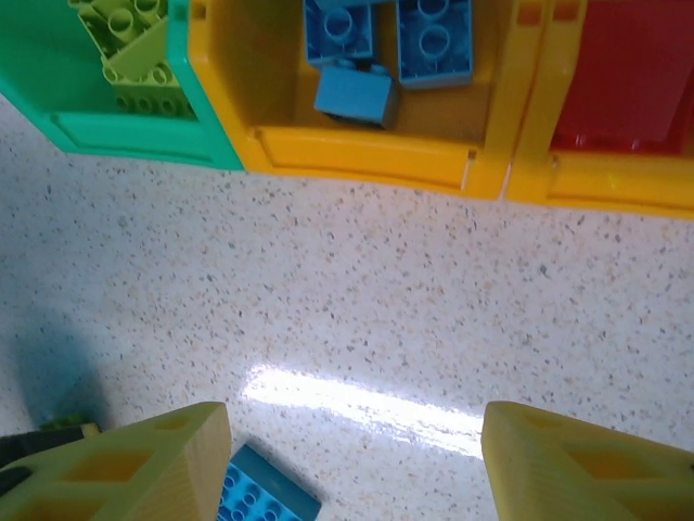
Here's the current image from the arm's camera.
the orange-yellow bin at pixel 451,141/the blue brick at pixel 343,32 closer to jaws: The orange-yellow bin.
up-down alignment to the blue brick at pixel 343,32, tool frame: Up by 0.082 m.
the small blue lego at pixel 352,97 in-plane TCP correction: Left by 0.000 m, up by 0.056 m.
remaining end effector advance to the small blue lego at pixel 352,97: 0.129 m.
